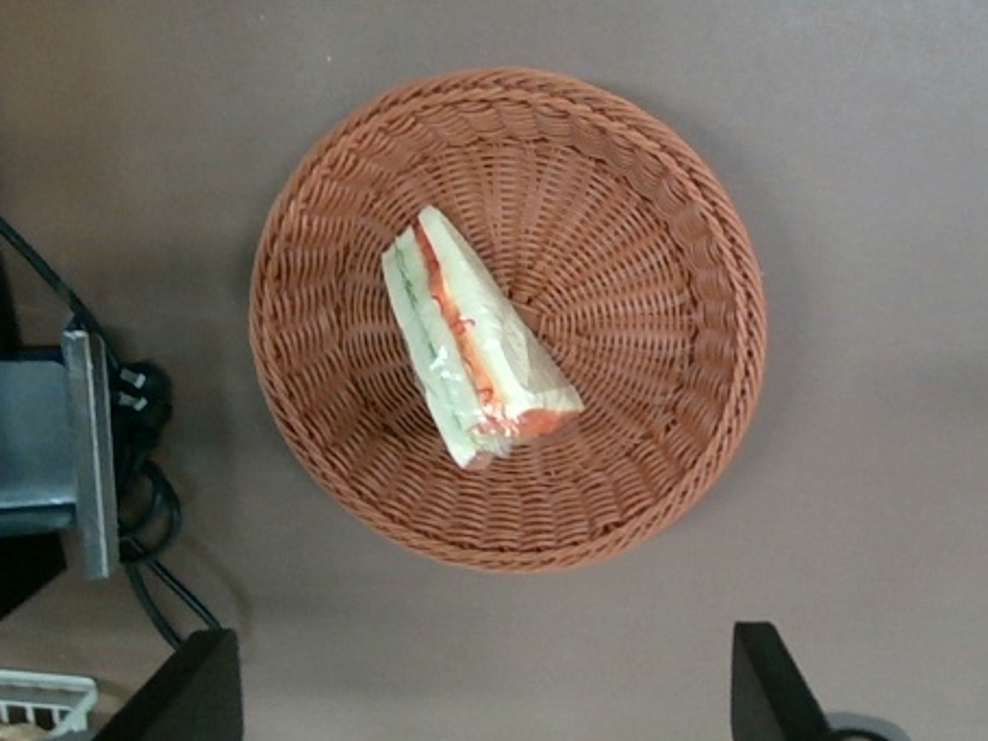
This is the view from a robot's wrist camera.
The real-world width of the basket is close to twenty-nine centimetres.
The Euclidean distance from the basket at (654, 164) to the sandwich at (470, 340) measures fourteen centimetres.
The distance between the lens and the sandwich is forty-three centimetres.
